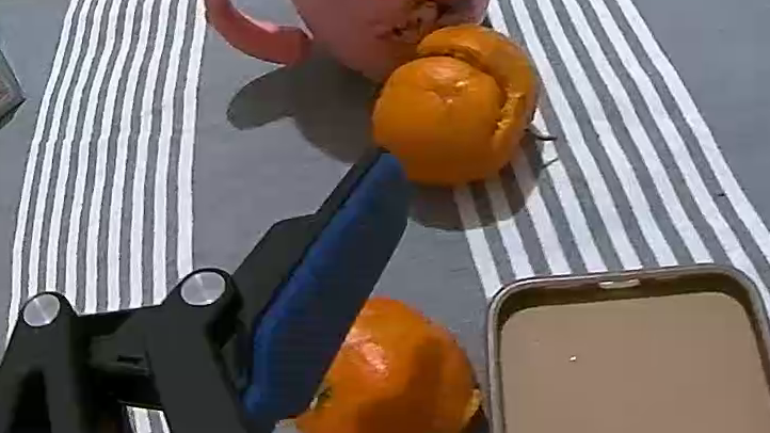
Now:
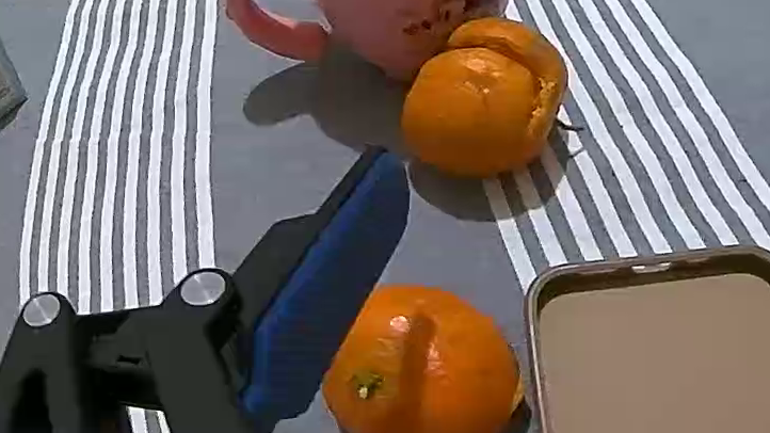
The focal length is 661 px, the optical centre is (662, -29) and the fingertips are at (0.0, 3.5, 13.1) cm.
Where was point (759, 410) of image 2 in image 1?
out of view
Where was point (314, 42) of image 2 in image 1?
[293, 46]
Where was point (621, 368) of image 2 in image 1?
[581, 386]
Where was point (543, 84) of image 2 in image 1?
[510, 95]
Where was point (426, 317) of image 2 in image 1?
[378, 328]
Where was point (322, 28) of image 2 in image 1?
[302, 32]
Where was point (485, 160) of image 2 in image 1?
[452, 169]
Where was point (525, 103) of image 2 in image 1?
[490, 114]
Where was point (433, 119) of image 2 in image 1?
[399, 128]
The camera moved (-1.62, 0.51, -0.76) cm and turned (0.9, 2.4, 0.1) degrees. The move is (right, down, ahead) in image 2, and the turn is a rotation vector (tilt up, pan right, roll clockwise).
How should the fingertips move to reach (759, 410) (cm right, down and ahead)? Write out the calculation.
Same point in image 1: out of view, so can't triangulate
Estimated depth ≈ 14.5 cm
Right of the camera ≈ 2.6 cm
Down from the camera ≈ 11.6 cm
From the fingertips = (right, down, depth) - fingertips = (2.6, 11.6, 14.5) - (0.0, 3.5, 13.1) = (2.6, 8.1, 1.4) cm
Would closing now pinch that exact spot? no
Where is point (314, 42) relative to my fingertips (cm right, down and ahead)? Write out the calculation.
Same point in image 1: (293, 46)
Lens distortion: too large to triangulate
Estimated depth ≈ 21.1 cm
Right of the camera ≈ -12.4 cm
Down from the camera ≈ 2.5 cm
From the fingertips = (right, down, depth) - fingertips = (-12.4, 2.5, 21.1) - (0.0, 3.5, 13.1) = (-12.4, -1.0, 8.0) cm
Would closing now pinch that exact spot? no
